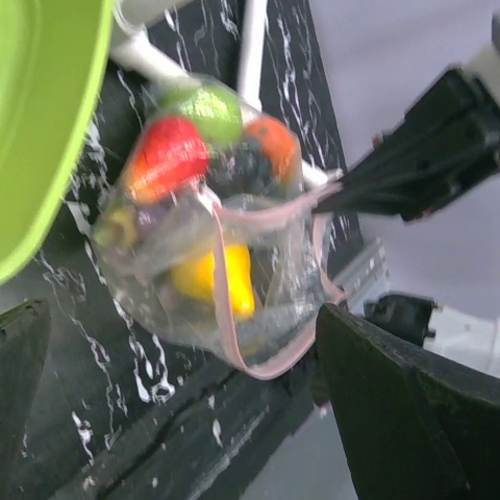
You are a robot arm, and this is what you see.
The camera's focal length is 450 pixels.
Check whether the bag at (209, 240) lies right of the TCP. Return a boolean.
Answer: True
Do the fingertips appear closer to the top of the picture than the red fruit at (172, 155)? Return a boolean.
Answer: False.
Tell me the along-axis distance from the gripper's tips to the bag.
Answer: Approx. 10.2 centimeters.
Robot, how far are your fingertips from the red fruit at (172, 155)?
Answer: Approx. 20.8 centimeters.
